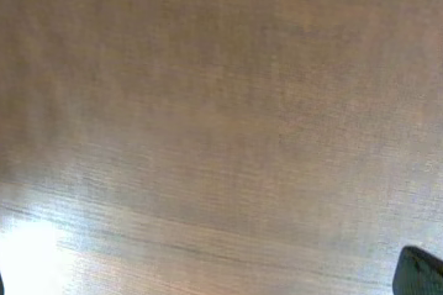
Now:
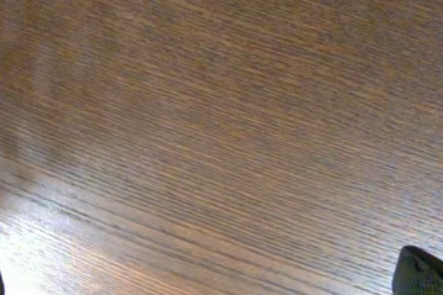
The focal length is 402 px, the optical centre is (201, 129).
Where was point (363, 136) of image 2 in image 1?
[228, 108]
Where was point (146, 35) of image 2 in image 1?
[54, 53]
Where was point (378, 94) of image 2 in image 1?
[231, 73]
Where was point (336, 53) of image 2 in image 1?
[194, 46]
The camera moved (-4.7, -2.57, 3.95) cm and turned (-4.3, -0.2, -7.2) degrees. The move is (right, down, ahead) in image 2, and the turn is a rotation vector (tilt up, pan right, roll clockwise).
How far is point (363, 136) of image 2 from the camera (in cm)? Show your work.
In image 1: (228, 108)
Lens distortion: small
Without the rotation = (228, 108) rotated by (4.3, 0.2, 7.2) degrees = (234, 81)
Disparity in x = 234 - 363 = -129 px
Pixels from centre = 234 - 201 = 33 px
Depth = (focal length * move right - pixels from centre * move ahead) / disparity = (402 * (-4.7) - 33 * 3.95) / (-129) = (-1889.4 - 130.35) / (-129) = -2019.75 / (-129) = 15.7 cm
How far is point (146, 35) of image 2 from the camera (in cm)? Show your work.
In image 1: (54, 53)
Lens distortion: small
Without the rotation = (54, 53) rotated by (4.3, 0.2, 7.2) degrees = (66, 3)
Disparity in x = 66 - 146 = -80 px
Pixels from centre = 66 - 201 = -135 px
Depth = (focal length * move right - pixels from centre * move ahead) / disparity = (402 * (-4.7) - (-135) * 3.95) / (-80) = (-1889.4 - (-533.25)) / (-80) = -1356.15 / (-80) = 17.0 cm
